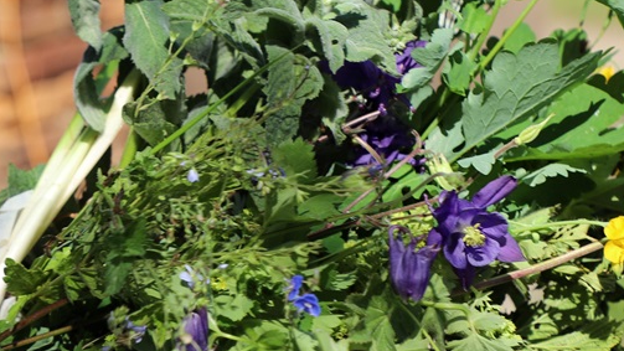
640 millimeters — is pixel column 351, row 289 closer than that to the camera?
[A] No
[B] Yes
A

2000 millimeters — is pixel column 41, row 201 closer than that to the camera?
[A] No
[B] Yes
B

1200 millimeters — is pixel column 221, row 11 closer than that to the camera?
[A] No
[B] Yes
B

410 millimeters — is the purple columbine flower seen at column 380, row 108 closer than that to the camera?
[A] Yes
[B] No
B

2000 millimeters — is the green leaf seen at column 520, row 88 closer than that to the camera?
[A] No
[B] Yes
B

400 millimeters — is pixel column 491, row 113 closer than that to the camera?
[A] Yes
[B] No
B

